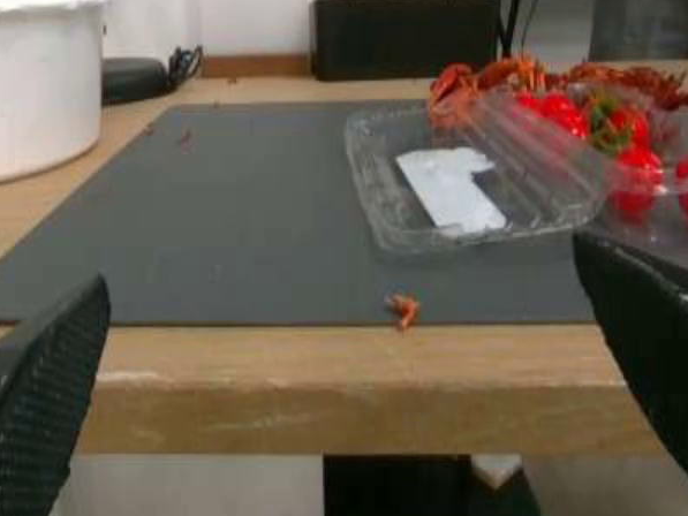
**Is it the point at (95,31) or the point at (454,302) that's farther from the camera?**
The point at (95,31).

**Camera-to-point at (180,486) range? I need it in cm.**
~102.6cm.

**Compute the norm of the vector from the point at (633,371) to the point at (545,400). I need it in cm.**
~8.8cm.

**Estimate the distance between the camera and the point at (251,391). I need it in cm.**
~19.0cm.

